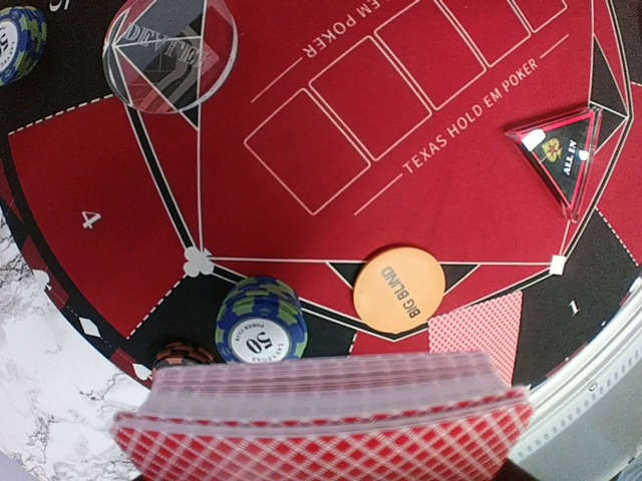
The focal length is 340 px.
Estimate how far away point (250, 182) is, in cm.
14.5
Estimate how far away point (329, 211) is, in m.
0.153
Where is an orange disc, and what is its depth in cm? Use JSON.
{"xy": [399, 288], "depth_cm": 16.6}
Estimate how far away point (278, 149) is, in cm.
14.1
